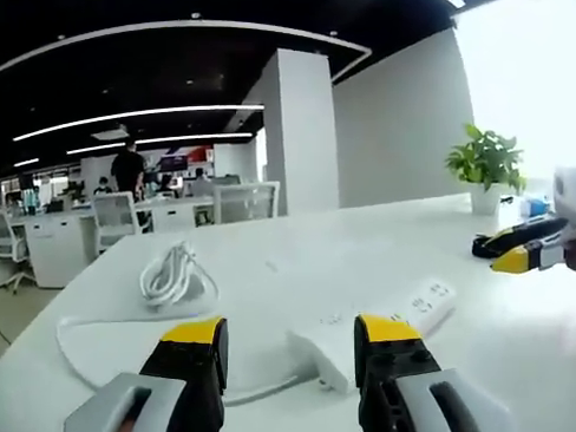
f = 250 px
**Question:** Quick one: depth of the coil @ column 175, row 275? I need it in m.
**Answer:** The depth is 0.3m.

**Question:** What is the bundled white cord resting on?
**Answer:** The white table

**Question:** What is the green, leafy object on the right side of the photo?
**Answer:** It is a plant in a white pot.

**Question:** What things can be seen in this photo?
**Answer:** A power strip with a coiled cord, a potted plant, a white table, office chairs, people, a pillar and yellow-tipped grippers

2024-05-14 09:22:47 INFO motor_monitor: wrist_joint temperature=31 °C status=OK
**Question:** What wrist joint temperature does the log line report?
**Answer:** 31 °C

